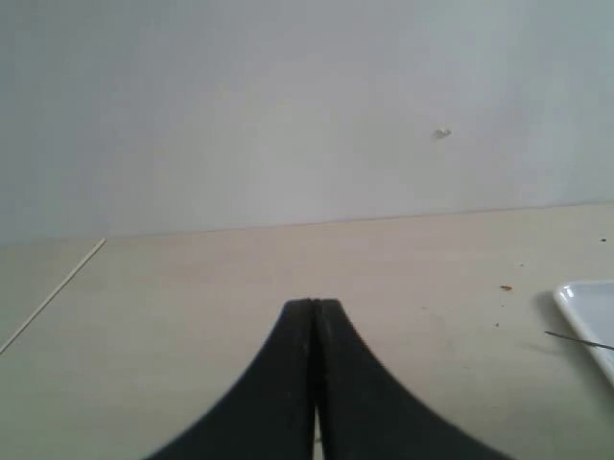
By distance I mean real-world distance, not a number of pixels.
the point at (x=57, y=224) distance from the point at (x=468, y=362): 61.2 cm
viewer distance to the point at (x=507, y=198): 67.9 cm
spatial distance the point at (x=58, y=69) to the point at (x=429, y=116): 48.0 cm
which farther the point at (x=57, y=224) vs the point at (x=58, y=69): The point at (x=57, y=224)
